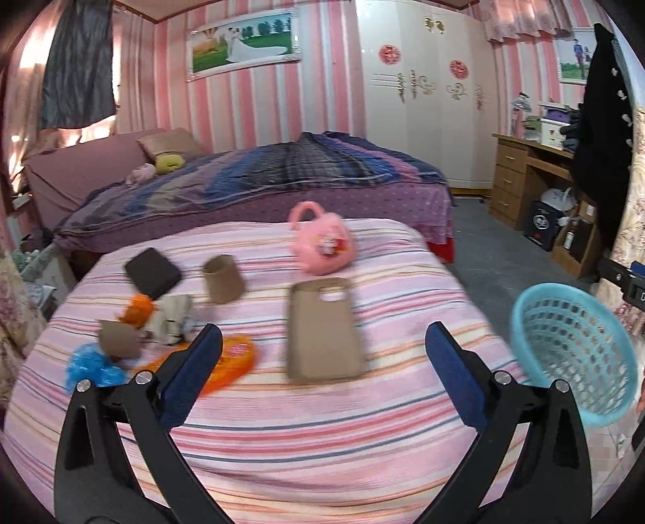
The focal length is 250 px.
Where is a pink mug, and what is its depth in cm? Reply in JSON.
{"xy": [323, 246], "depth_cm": 31.8}
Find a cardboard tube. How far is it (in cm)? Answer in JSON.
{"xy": [225, 282], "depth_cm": 29.2}
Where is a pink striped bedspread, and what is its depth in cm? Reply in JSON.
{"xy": [370, 448], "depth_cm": 14.4}
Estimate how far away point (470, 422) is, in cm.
5.8
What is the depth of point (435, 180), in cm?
87.4
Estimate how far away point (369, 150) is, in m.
1.326
